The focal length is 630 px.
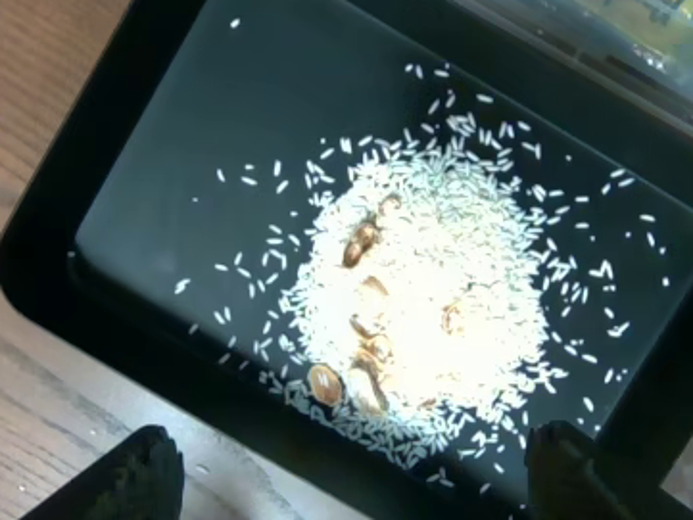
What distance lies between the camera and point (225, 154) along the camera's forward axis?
27.1 centimetres

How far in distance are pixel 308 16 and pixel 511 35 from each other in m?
0.09

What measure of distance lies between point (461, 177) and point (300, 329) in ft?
0.32

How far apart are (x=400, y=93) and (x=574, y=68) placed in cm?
7.3

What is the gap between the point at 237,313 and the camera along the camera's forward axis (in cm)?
27.8

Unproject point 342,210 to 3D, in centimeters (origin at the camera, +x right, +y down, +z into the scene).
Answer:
(-0.2, -2.2, 27.2)

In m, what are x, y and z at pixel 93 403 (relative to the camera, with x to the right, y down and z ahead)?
(-0.116, 0.066, 0.286)

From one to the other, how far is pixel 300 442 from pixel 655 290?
0.17 meters

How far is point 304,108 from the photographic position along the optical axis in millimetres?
269

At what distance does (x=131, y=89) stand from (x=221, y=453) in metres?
0.17

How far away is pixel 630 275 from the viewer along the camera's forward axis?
27.5 cm

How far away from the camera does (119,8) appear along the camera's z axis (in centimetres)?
26.9

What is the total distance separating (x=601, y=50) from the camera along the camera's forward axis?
0.833ft

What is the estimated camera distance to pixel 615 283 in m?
0.28

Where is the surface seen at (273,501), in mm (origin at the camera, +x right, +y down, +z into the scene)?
(-33, 111, 290)

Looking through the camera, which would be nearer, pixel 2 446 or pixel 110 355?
pixel 110 355

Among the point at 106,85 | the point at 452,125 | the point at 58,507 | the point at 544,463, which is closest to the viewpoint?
the point at 58,507

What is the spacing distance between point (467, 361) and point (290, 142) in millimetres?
124

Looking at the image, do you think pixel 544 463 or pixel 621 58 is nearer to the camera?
pixel 544 463

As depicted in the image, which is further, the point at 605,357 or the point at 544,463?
the point at 605,357

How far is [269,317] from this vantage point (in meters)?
0.28

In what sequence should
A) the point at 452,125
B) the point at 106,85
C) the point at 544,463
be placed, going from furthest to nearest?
1. the point at 452,125
2. the point at 106,85
3. the point at 544,463

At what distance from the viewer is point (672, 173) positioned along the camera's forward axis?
26.3 centimetres
